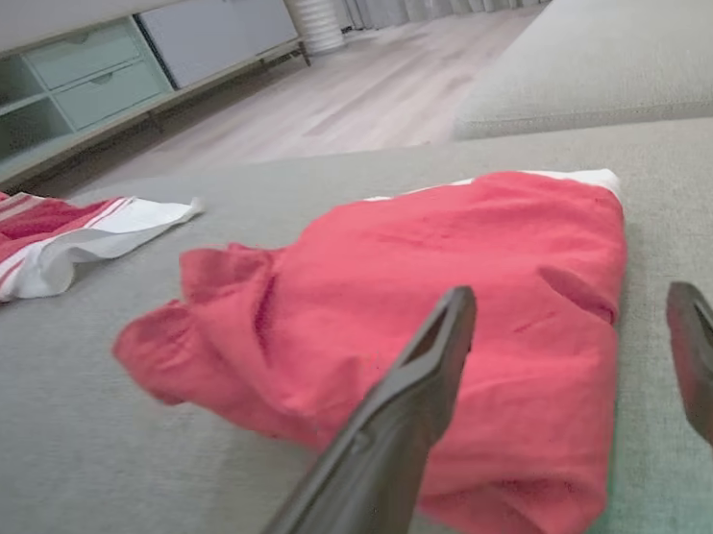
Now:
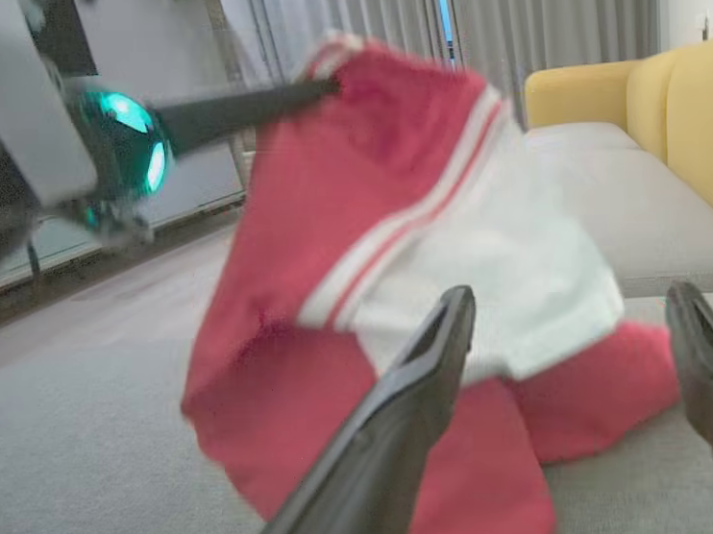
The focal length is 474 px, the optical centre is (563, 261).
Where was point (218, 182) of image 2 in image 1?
[271, 30]
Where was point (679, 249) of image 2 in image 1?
out of view
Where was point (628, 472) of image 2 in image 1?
out of view
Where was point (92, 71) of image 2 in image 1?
out of view
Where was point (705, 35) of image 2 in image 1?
out of view
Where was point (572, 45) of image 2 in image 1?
out of view
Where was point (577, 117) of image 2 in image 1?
out of view
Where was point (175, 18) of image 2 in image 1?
out of view
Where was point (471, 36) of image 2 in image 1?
out of view
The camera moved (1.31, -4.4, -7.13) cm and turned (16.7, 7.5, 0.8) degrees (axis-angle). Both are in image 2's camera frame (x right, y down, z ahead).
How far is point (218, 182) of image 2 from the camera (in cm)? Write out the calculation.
In image 1: (271, 30)
Lens distortion: small
Corrected for the turn = (271, 30) rotated by (-16.7, -7.5, -0.8) degrees = (209, 175)
Shift in x = 209 - 218 = -9 px, too small to triangulate
Depth by eye ≈ 262.8 cm
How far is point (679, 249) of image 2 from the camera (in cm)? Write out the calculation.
In image 1: out of view, so can't triangulate
Depth by eye ≈ 68.5 cm
